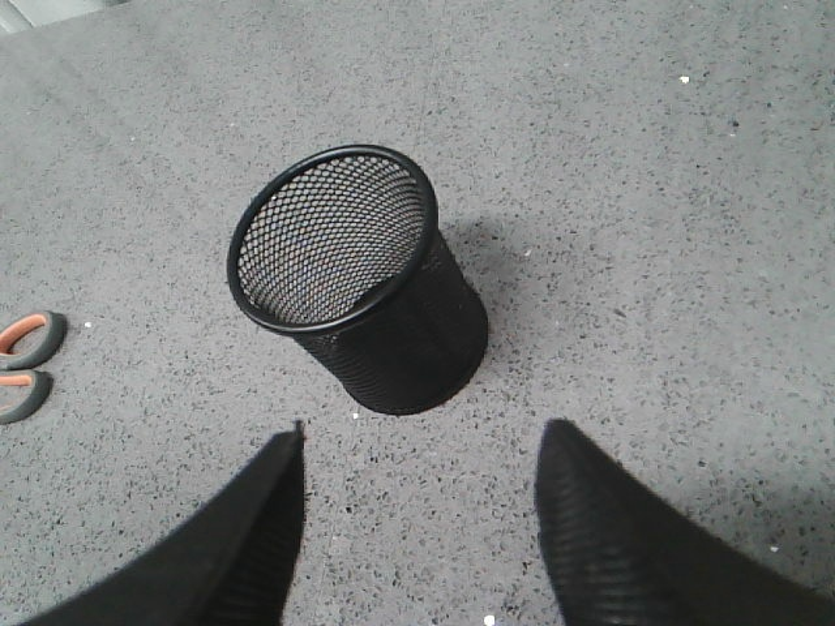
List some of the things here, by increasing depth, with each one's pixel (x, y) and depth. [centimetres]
black mesh pen holder: [343, 254]; 31.9 cm
scissors with orange handles: [16, 369]; 41.7 cm

